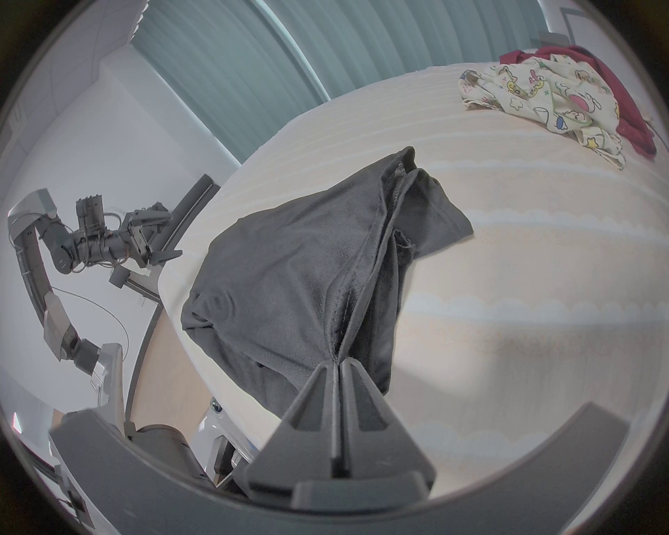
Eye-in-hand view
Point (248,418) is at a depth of 0.115 meters.
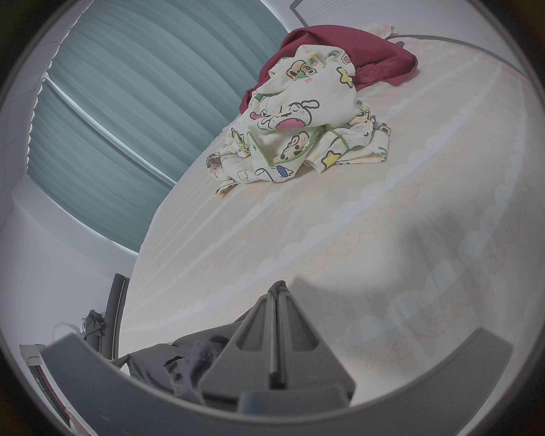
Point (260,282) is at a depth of 0.131 meters.
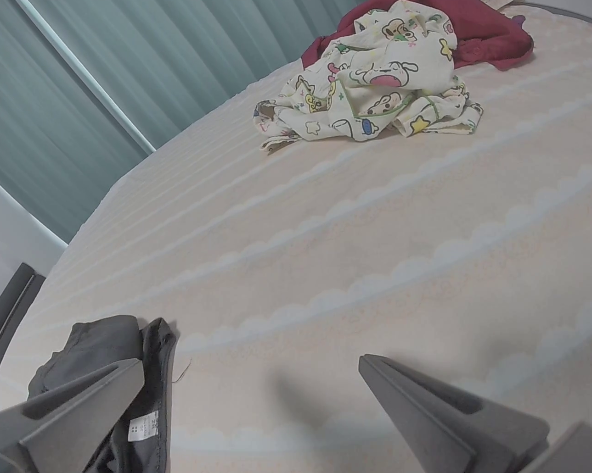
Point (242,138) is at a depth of 0.480 meters.
